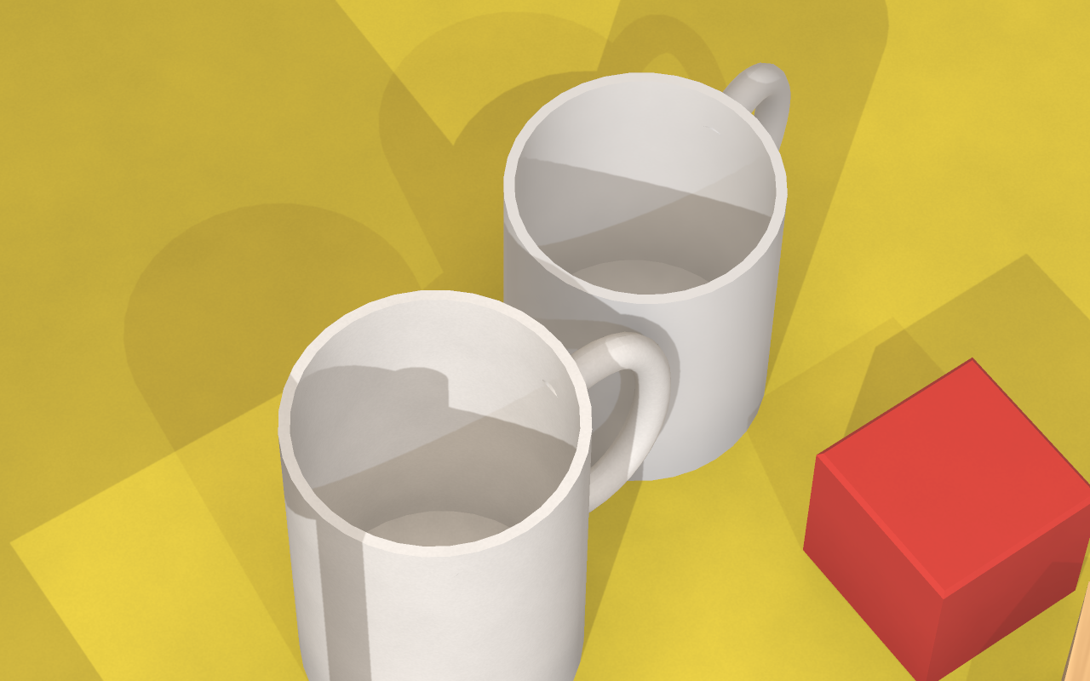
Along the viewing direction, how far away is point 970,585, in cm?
95.1 cm

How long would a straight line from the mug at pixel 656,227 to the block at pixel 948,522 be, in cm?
14.3 cm

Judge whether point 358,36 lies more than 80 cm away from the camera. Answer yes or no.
yes

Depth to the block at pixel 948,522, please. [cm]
95.7 cm

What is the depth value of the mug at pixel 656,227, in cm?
104.8 cm

